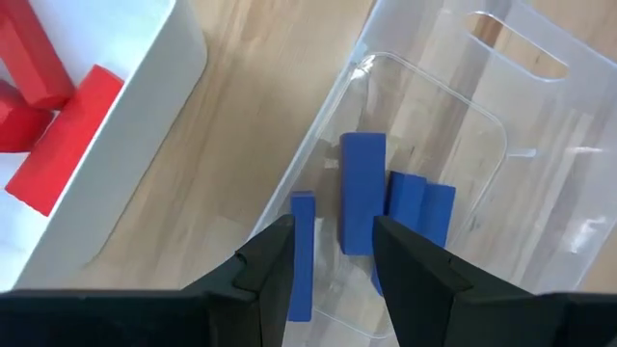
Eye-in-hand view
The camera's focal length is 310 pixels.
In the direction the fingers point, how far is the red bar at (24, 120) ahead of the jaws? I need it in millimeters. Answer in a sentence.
The approach depth from the fingertips to the red bar at (24, 120) is about 79 millimeters.
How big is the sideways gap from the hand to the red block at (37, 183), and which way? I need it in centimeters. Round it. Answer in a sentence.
Laterally, the red block at (37, 183) lies away from the gripper tips by 17 centimeters left.
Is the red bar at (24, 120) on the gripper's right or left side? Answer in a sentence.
In the photo, the red bar at (24, 120) is found to the left of the gripper.
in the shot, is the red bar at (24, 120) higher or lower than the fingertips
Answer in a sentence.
In the shot, the red bar at (24, 120) appears higher than the fingertips.
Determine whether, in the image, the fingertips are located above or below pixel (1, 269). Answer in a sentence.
The fingertips appear above pixel (1, 269) in the image.
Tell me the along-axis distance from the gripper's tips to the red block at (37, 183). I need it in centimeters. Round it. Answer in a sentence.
The approach depth from the fingertips to the red block at (37, 183) is about 7 centimeters.
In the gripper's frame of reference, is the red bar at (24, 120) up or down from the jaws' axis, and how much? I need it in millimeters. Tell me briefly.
You'd move 25 millimeters up.
